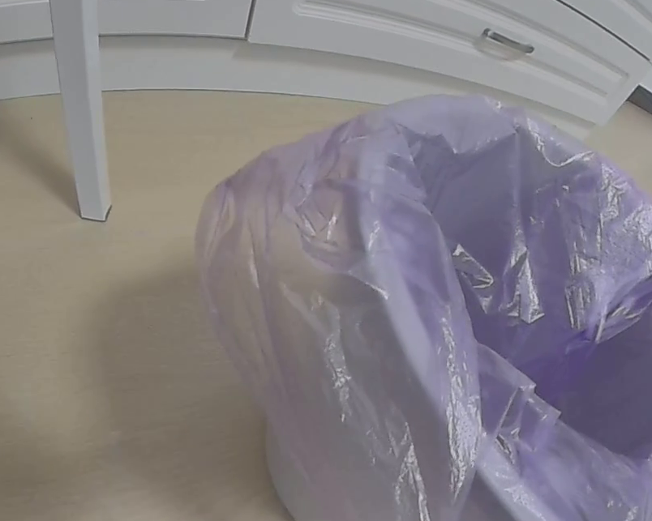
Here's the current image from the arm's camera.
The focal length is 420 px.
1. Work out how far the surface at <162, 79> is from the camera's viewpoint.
~53.7 centimeters
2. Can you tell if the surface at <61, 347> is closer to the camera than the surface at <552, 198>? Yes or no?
no
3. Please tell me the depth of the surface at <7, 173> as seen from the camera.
~38.4 centimeters
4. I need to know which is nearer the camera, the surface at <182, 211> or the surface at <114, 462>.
the surface at <114, 462>
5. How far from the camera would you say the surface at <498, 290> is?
~24.1 centimeters
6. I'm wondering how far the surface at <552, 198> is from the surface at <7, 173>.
~49.5 centimeters
